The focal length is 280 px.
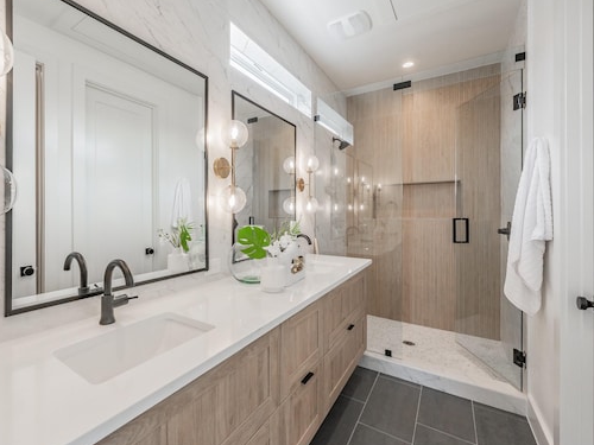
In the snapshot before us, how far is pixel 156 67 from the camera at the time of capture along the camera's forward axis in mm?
1279

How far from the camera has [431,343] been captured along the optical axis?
9.18 feet

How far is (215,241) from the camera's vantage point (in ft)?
5.39

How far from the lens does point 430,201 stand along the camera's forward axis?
3.25 meters

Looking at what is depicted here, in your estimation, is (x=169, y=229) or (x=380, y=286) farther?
(x=380, y=286)

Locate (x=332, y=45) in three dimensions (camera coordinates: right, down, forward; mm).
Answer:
(290, -1563, 2545)

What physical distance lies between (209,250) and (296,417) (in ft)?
3.05

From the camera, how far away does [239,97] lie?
1803 mm

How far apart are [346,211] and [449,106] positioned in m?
1.51

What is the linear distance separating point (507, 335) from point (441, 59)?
252cm

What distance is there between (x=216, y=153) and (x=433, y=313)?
279 cm

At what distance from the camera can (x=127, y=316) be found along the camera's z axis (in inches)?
42.1

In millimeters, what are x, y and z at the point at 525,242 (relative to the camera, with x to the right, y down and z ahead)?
(1218, 108, 1675)

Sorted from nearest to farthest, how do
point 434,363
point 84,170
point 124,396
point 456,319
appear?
point 124,396
point 84,170
point 434,363
point 456,319

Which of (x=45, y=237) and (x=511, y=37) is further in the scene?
(x=511, y=37)

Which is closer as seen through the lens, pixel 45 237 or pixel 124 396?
pixel 124 396

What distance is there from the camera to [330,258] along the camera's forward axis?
2.57m

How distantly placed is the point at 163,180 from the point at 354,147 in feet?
7.57

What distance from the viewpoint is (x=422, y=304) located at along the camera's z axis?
321 cm

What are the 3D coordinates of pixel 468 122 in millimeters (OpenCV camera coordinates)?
(1550, -918, 2787)

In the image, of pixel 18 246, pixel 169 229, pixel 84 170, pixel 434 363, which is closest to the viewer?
pixel 18 246

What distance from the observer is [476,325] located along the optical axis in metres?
2.77

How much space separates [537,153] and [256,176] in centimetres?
162
